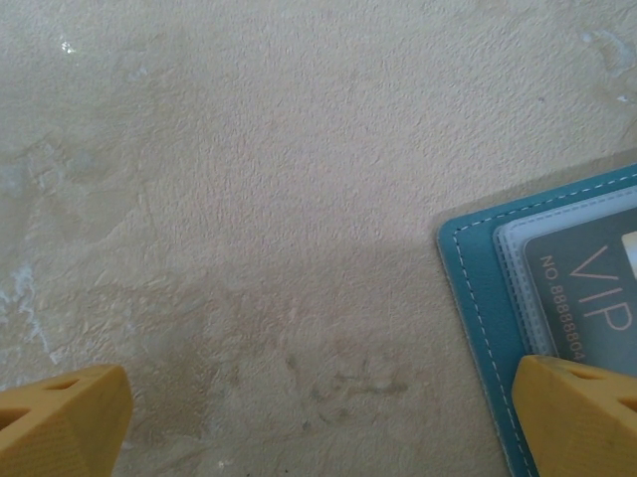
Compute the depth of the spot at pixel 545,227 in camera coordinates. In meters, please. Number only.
0.091
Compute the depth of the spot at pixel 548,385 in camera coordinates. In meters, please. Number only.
0.079
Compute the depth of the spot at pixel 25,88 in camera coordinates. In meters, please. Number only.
0.106
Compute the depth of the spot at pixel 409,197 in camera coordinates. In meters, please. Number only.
0.101
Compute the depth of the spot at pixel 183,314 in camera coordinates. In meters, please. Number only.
0.101
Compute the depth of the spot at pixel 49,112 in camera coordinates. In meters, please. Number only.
0.106
